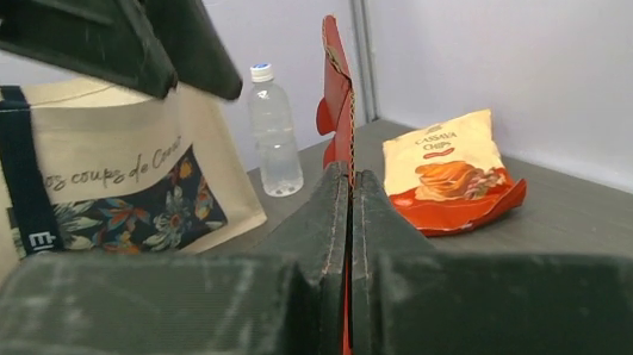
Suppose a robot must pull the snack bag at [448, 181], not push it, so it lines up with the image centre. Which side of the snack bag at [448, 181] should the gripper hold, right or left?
left
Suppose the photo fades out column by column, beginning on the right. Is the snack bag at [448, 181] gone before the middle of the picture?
yes
